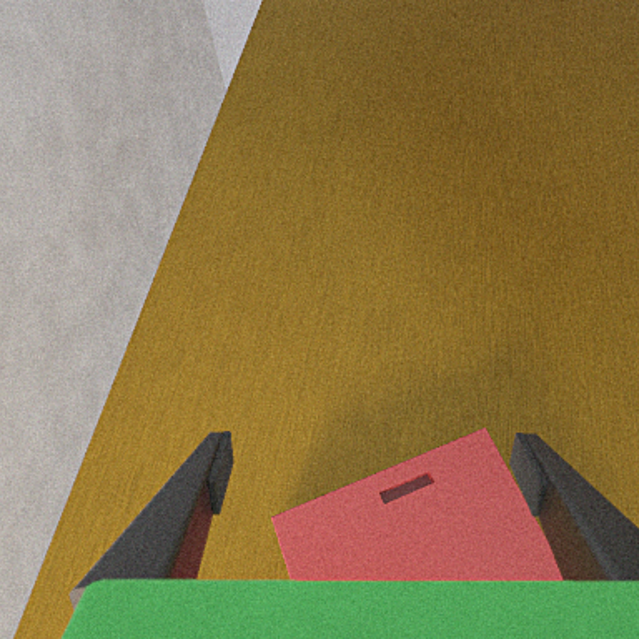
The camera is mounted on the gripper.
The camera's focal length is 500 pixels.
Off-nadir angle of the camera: 29 degrees
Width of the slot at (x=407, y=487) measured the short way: 0.7 centimeters
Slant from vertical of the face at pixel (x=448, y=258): 90 degrees
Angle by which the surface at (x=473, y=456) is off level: 0 degrees
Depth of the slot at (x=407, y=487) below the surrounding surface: 0.8 centimeters
